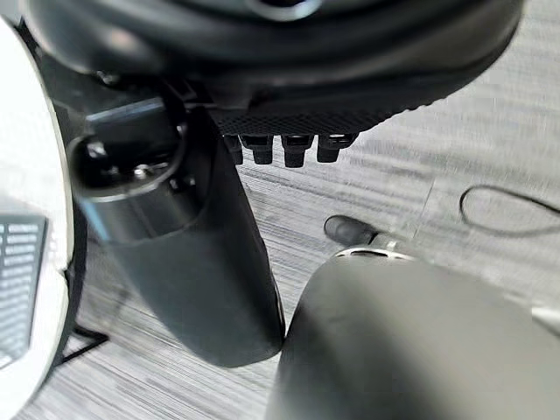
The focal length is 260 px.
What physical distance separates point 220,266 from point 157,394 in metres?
0.937

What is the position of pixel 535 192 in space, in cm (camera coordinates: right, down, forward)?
(49.2, -5.2, 50.2)

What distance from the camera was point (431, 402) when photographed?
62mm

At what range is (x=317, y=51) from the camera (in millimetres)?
48

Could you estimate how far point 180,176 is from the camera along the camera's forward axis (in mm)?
50

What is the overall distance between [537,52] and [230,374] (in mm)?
1001

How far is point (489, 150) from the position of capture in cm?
52.6

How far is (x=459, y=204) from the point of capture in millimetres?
540

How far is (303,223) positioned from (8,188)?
53.6cm

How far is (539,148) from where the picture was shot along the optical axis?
50.1cm

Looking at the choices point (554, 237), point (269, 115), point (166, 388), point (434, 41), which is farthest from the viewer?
point (166, 388)

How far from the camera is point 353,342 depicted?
7.9 cm

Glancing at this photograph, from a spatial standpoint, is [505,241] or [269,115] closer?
[269,115]

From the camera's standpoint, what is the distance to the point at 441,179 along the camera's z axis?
55.0 centimetres

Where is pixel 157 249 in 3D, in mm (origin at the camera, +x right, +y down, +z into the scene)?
(-26, 6, 55)

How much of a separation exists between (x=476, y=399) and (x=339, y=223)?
53.9cm

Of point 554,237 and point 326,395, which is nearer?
point 326,395

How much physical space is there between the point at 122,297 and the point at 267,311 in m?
0.892

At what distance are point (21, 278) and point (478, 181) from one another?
2.601ft

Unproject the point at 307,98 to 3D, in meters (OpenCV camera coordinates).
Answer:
(0.006, -0.028, 0.060)

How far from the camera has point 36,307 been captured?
1.266ft

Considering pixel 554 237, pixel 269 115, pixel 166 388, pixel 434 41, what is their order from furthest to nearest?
pixel 166 388
pixel 554 237
pixel 269 115
pixel 434 41

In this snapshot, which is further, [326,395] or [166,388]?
[166,388]
